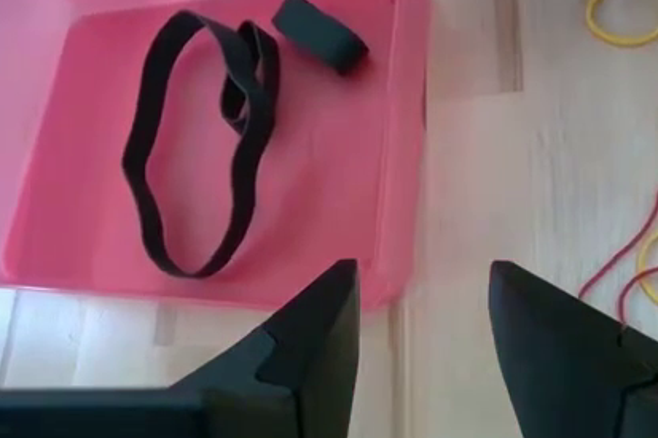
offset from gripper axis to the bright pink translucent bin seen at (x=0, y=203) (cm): 22.2 to the left; 4.7 down
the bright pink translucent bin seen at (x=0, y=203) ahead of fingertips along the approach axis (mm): 169
